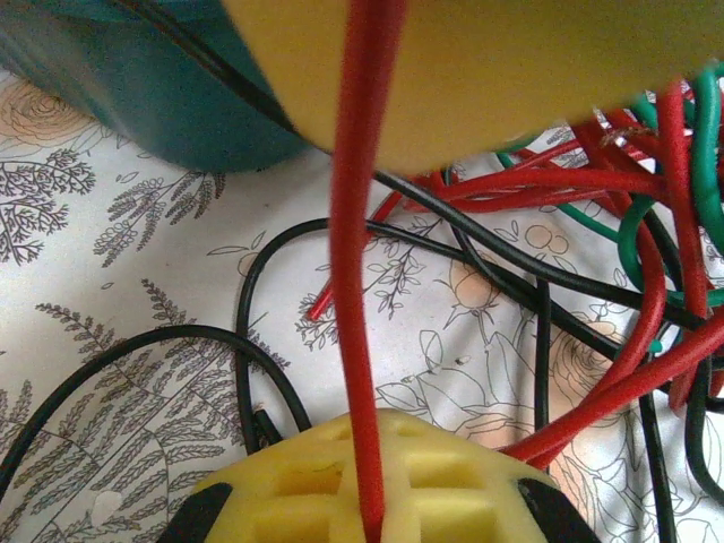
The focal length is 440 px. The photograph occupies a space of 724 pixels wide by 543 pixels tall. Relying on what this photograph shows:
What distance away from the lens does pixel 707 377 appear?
0.10 m

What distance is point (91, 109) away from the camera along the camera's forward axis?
134 millimetres

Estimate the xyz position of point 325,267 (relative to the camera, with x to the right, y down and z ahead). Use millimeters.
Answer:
(-12, -1, 129)

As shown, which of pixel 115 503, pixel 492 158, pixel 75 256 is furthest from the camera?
pixel 492 158

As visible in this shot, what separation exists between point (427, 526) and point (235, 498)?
0.03 m

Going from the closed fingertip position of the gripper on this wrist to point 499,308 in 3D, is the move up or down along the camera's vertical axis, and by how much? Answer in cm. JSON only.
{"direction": "up", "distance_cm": 2.4}

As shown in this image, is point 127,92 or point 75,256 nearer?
point 127,92

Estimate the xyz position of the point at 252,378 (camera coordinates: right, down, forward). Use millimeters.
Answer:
(-29, 27, 113)

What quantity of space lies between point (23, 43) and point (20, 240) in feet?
0.18

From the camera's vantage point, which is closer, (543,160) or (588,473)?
(588,473)

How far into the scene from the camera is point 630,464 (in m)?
0.10

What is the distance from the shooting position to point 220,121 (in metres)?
0.12

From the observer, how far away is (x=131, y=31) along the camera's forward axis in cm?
8.6

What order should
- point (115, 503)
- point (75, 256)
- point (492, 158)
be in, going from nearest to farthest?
1. point (115, 503)
2. point (75, 256)
3. point (492, 158)

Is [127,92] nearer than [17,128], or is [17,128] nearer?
[127,92]

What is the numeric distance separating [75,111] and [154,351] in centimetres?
9.8

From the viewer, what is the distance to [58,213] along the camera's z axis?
0.443 ft

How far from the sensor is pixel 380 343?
0.388 feet

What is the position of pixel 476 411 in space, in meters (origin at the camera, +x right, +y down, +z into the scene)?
(0.028, 0.035, 0.110)

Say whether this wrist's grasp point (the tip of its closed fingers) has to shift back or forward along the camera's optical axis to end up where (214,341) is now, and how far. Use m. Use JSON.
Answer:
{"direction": "forward", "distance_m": 0.023}

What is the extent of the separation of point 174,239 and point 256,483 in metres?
0.09

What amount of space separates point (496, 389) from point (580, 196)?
0.222 ft

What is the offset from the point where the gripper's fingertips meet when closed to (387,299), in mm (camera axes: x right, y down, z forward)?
(4, -27, 31)

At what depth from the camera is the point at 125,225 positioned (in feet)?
0.44

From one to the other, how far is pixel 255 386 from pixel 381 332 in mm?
36

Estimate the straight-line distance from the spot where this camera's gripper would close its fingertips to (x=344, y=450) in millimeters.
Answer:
21

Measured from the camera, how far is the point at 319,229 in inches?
5.23
